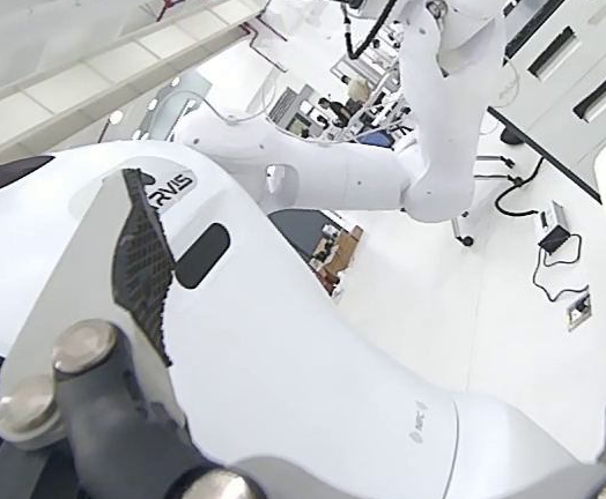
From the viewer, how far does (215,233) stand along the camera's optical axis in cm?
46.8

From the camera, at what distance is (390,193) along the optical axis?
67.2 centimetres

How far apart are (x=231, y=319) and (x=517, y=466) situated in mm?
266

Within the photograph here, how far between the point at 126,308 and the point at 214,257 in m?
0.368

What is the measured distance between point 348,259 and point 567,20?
163.21 inches

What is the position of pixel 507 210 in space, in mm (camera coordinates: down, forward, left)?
(-196, 3043, -1102)

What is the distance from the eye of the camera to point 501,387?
2184 millimetres

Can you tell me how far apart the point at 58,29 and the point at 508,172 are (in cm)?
421.8

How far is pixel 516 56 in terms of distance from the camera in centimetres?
95.5

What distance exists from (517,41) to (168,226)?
30.98 inches

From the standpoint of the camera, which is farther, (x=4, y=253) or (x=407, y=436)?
(x=407, y=436)

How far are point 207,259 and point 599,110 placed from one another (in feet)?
2.821

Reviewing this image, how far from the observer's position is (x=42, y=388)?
8.6 cm

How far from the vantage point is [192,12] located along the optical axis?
609.9 centimetres

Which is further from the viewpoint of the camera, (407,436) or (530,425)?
(530,425)

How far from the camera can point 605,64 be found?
909mm

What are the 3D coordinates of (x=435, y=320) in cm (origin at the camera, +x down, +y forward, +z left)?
(40.3, 316.1, -69.7)

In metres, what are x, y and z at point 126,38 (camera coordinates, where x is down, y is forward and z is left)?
(-2.175, 5.970, 1.867)

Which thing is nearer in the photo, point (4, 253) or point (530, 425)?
point (4, 253)

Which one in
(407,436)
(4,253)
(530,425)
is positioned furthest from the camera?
(530,425)

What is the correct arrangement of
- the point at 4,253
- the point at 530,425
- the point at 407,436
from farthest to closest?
1. the point at 530,425
2. the point at 407,436
3. the point at 4,253

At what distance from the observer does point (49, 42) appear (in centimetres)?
529.7

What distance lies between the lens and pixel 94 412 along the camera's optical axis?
0.079 metres
